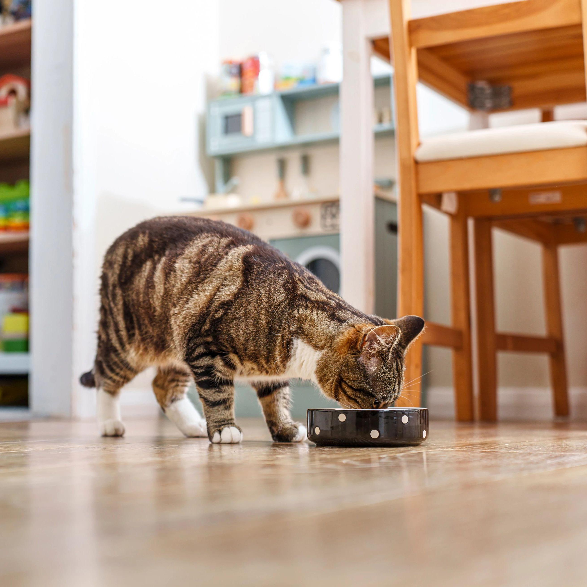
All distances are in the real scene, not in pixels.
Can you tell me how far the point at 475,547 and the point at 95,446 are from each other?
1056 mm

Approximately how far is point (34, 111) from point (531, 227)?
2.07 meters

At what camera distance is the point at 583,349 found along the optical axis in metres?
3.09

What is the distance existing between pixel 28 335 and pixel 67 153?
86 centimetres

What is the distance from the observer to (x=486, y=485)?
2.51 feet

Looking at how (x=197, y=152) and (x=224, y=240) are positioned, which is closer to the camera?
(x=224, y=240)

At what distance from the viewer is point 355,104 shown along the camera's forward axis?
7.55ft

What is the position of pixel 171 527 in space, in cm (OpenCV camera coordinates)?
(-9, 16, 54)

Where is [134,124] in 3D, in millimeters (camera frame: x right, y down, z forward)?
(-759, -809, 3680)

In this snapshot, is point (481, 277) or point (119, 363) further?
point (481, 277)

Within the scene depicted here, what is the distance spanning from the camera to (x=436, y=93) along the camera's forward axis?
3509 mm

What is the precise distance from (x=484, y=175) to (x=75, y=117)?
187cm

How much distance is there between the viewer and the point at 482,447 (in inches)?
50.9

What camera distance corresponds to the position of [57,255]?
3143mm

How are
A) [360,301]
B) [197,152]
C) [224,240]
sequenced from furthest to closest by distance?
[197,152]
[360,301]
[224,240]

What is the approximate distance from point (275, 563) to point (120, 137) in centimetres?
336

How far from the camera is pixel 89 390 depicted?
3.09 metres

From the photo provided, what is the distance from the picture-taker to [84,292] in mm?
3129

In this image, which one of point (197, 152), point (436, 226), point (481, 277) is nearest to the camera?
point (481, 277)

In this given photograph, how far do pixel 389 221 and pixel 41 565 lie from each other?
2879mm

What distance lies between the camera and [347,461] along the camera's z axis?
1.03 meters

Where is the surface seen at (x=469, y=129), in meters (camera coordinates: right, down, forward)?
(0.69, -0.64, 3.00)

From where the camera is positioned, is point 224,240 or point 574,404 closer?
point 224,240
